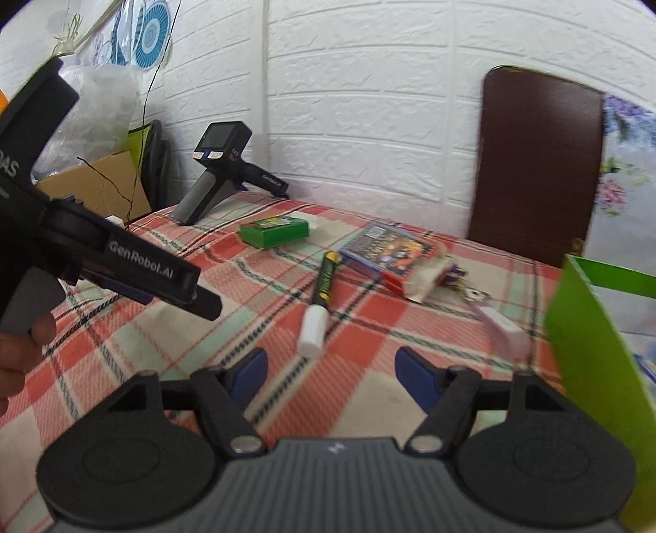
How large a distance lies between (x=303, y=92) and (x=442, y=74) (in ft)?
0.760

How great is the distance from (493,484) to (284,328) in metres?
0.203

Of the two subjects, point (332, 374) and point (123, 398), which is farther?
point (332, 374)

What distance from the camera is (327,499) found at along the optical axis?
42 mm

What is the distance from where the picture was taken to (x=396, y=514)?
3.8 cm

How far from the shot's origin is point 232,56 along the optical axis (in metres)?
0.460

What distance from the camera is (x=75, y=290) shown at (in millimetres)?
261

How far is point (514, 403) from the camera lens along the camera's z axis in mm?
68

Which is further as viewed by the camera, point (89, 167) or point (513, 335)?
point (89, 167)

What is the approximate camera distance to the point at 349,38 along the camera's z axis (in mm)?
357

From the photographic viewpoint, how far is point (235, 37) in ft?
1.423

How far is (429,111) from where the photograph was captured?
0.363m

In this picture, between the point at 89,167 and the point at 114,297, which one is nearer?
the point at 114,297

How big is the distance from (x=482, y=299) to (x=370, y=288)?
4.15 inches

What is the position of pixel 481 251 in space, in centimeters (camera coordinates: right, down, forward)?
(18.8, -4.1, 36.2)

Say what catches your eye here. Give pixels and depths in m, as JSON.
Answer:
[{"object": "white fob", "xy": [498, 324], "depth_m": 0.208}, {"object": "green storage box", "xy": [591, 349], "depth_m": 0.141}, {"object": "white cap", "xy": [313, 331], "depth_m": 0.210}, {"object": "green card box", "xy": [274, 232], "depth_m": 0.316}]

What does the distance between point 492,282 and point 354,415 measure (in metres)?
0.214

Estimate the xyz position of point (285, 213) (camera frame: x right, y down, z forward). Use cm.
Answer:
(-7.5, -10.4, 44.7)
